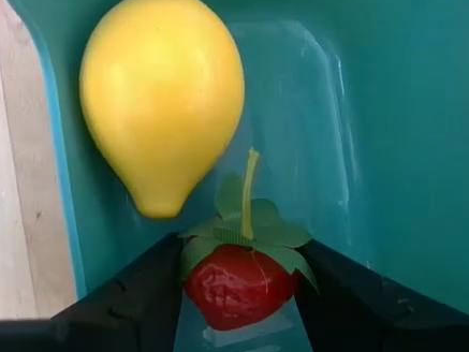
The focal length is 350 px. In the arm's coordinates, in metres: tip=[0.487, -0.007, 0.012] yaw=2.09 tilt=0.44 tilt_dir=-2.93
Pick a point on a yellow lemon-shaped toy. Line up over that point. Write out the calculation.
Yellow lemon-shaped toy: pixel (160, 68)
Spot straight below the gripper: (239, 251)
Error right in the image: about -0.024 m
Error up in the image: about 0.046 m
Image right, in the arm's axes = (cos(yaw), sin(yaw)) = (cos(2.09), sin(2.09)) = (-0.496, 0.868)
Image up, in the arm's axes = (-sin(yaw), cos(yaw)) = (-0.868, -0.496)
Move = error right * image right + error up * image up = -0.024 * (-0.496, 0.868) + 0.046 * (-0.868, -0.496) = (-0.028, -0.044) m
Target = tip + move = (0.487, -0.007) + (-0.028, -0.044) = (0.459, -0.051) m
Distance to move = sqrt((-0.028)^2 + (-0.044)^2) = 0.052 m
Already lined up (within 0.02 m)? 0.052 >= 0.02, so no
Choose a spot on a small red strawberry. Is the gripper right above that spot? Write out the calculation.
Small red strawberry: pixel (242, 264)
Spot straight below the gripper: (239, 251)
Error right in the image: about -0.004 m
Error up in the image: about -0.001 m
Image right, in the arm's axes = (cos(yaw), sin(yaw)) = (cos(2.09), sin(2.09)) = (-0.496, 0.868)
Image up, in the arm's axes = (-sin(yaw), cos(yaw)) = (-0.868, -0.496)
Move = error right * image right + error up * image up = -0.004 * (-0.496, 0.868) + (-0.001) * (-0.868, -0.496) = (0.003, -0.003) m
Target = tip + move = (0.487, -0.007) + (0.003, -0.003) = (0.490, -0.010) m
Distance to move = sqrt(0.003^2 + (-0.003)^2) = 0.004 m
Lined up (within 0.02 m)? 0.004 < 0.02, so yes
